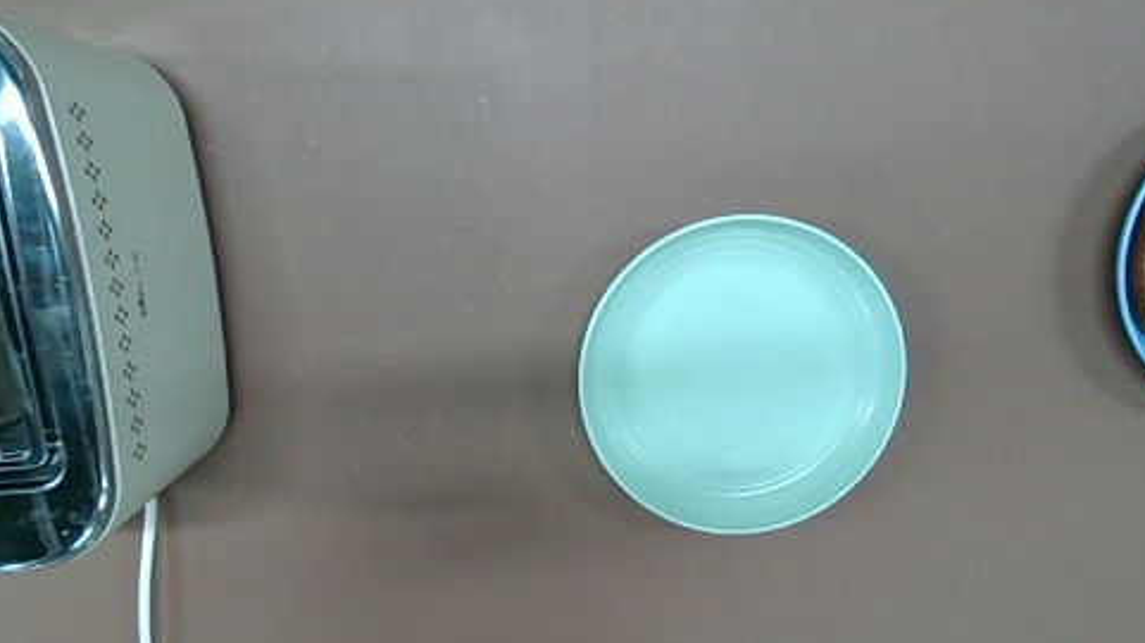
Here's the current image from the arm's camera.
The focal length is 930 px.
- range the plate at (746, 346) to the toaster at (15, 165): 40 centimeters
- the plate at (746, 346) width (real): 20 centimeters
